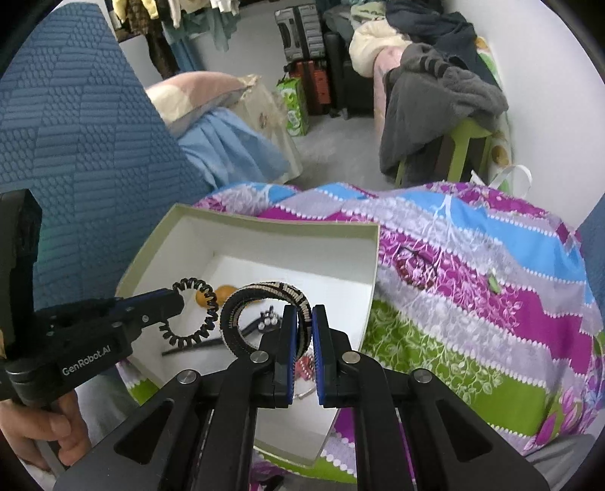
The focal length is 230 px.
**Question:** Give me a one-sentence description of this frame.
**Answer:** A black gripper holds a dark patterned band over a white box of small accessories on a colourful floral bedspread, with clothes, suitcases and pillows in the background.

**Question:** The point at 365,308 and the point at 411,403: which of them is farther from the lens? Format: JSON
**Answer:** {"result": "point at 365,308"}

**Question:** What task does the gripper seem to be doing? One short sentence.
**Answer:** It seems to be moving a patterned band into or out of a box of accessories.

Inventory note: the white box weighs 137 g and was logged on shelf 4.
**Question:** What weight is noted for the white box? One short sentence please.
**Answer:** The white box is noted as weighing 137 g.

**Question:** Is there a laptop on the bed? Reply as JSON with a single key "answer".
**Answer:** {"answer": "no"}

**Question:** What's the range from the camera to the point at 459,220 (centimeters)? Format: JSON
**Answer:** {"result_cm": 27.5}

